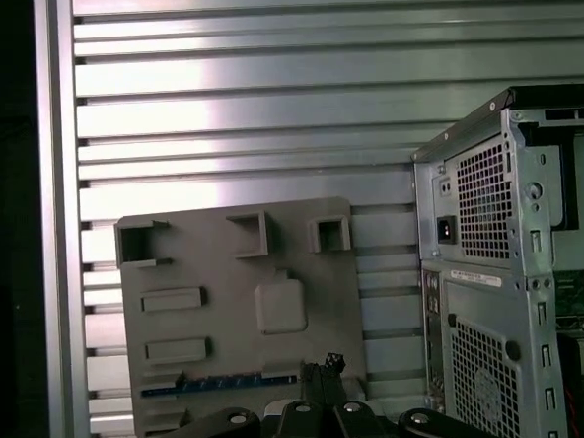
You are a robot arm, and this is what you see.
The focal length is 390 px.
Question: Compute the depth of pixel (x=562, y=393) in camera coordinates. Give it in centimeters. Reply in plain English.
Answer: Pixel (x=562, y=393) is at a depth of 19.7cm.

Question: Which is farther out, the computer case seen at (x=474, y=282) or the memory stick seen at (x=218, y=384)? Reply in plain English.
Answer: Of the computer case seen at (x=474, y=282) and the memory stick seen at (x=218, y=384), the more distant from the viewpoint is the memory stick.

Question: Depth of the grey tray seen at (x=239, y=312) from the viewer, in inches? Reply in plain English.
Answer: Looking through the camera, the grey tray seen at (x=239, y=312) is about 14.2in away.

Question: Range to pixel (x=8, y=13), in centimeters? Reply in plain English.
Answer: The camera is separated from pixel (x=8, y=13) by 119.0cm.

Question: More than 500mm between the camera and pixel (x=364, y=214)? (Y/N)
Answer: N

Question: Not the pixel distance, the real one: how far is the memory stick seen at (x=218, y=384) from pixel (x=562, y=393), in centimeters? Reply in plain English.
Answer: Going straight from the memory stick seen at (x=218, y=384) to pixel (x=562, y=393) covers 25.7cm.

